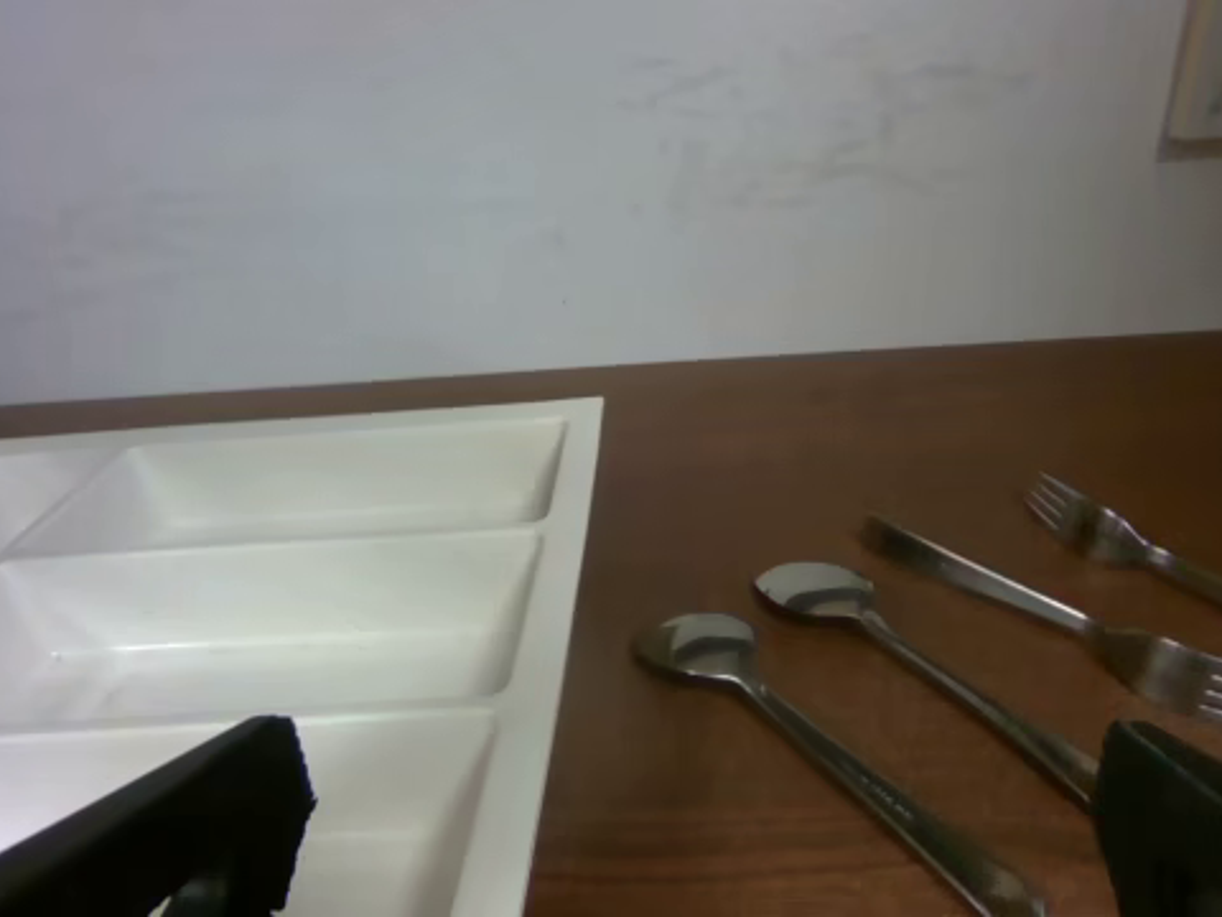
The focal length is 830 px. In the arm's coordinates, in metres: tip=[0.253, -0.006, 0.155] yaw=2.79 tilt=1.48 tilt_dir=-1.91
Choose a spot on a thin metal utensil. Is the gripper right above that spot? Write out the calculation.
Thin metal utensil: at (1202, 686)
Going straight down, the gripper lands: below the picture
Gap right in the picture ~ 0.187 m
Gap up in the picture ~ 0.167 m
Picture right, in the arm's axes = (cos(yaw), sin(yaw)) = (cos(2.79), sin(2.79)) = (-0.939, 0.344)
Picture up, in the arm's axes = (-sin(yaw), cos(yaw)) = (-0.344, -0.939)
Move = gap right * picture right + gap up * picture up = 0.187 * (-0.939, 0.344) + 0.167 * (-0.344, -0.939) = (-0.233, -0.092) m
Goal = tip + move = (0.253, -0.006) + (-0.233, -0.092) = (0.020, -0.098) m
Distance to move = sqrt((-0.233)**2 + (-0.092)**2) = 0.251 m
Lined up (within 0.02 m)? 0.251 >= 0.02, so no
